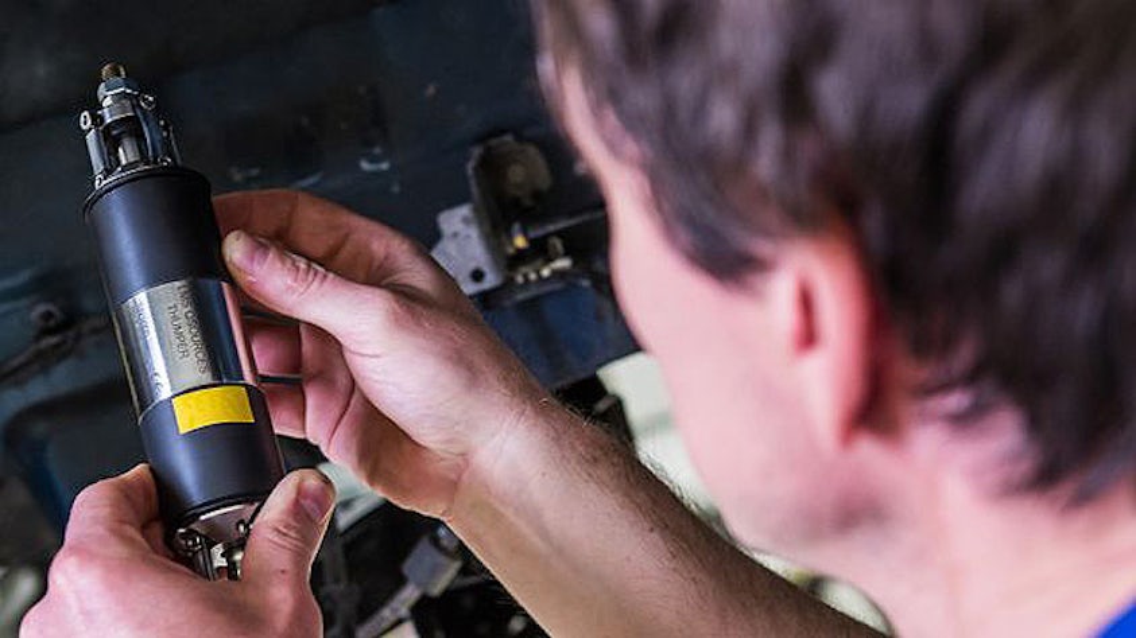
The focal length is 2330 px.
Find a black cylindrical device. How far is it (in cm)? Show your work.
Location: (177, 331)
Opposite edges: (112, 65), (237, 578)
Size in pixels = √((237 - 112)² + (578 - 65)²) = 528 px
True size ≈ 17.4 cm
Distance = focal length × true size / size in pixels = 2330 × 17.4 / 528 = 76.8 cm
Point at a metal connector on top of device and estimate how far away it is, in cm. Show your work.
Location: (125, 129)
Opposite edges: (109, 63), (135, 170)
Size in pixels = √((135 - 109)² + (170 - 63)²) = 110 px
True size ≈ 3.7 cm
Distance = focal length × true size / size in pixels = 2330 × 3.7 / 110 = 78.4 cm
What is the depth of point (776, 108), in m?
0.582
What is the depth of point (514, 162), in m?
0.988
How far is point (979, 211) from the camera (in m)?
0.575
